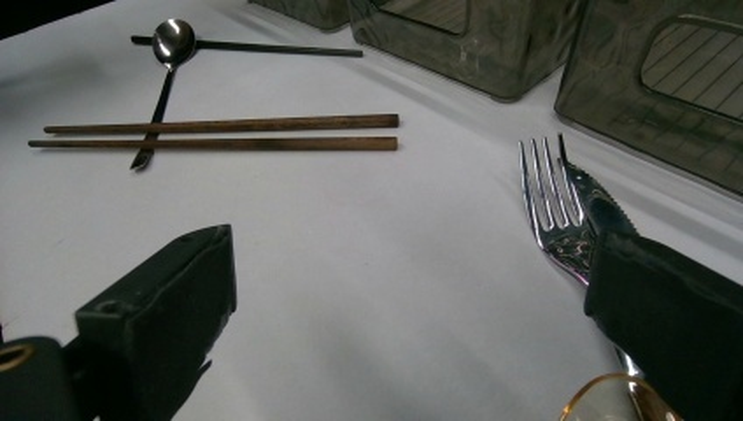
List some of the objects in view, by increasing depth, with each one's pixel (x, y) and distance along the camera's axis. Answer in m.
- silver serrated knife: [601, 211]; 0.160 m
- silver fork: [559, 223]; 0.162 m
- transparent gray plastic bin: [589, 72]; 0.178 m
- transparent gray plastic bin: [502, 49]; 0.202 m
- wooden chopstick: [297, 142]; 0.221 m
- wooden chopstick: [363, 120]; 0.223 m
- metal spoon: [174, 42]; 0.321 m
- black metal chopstick: [137, 39]; 0.367 m

